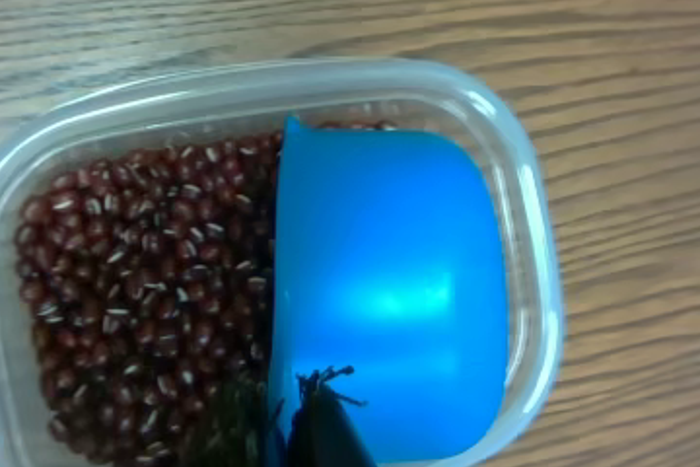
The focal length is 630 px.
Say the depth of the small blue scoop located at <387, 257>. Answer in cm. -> approximately 11.7 cm
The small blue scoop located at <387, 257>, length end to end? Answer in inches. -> approximately 2.7 in
